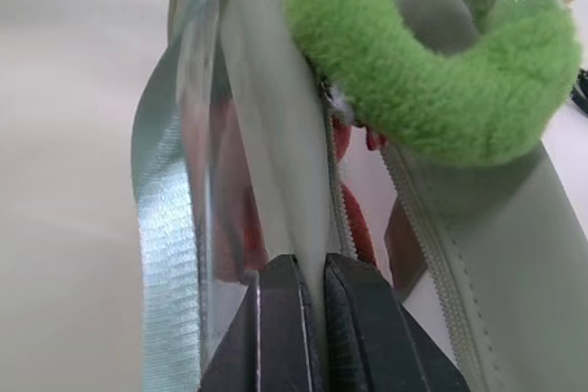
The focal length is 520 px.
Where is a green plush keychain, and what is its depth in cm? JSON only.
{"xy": [474, 107], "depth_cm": 9.5}
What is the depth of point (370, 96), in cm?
9.4
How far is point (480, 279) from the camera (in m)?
0.102
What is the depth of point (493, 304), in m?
0.100
